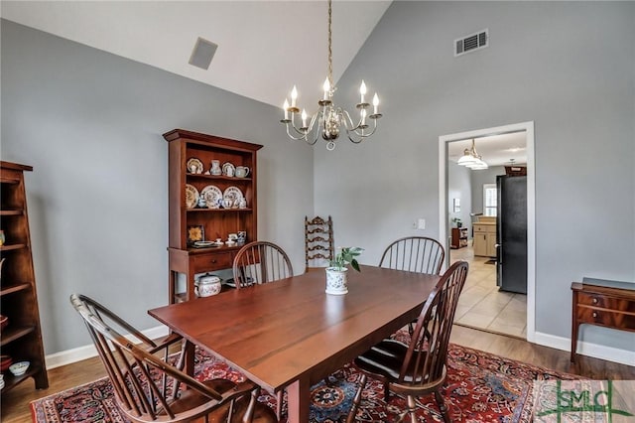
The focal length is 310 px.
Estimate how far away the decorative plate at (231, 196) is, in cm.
354.9
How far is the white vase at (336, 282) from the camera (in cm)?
188.8
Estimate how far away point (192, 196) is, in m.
3.199
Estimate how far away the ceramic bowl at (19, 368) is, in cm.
205.7
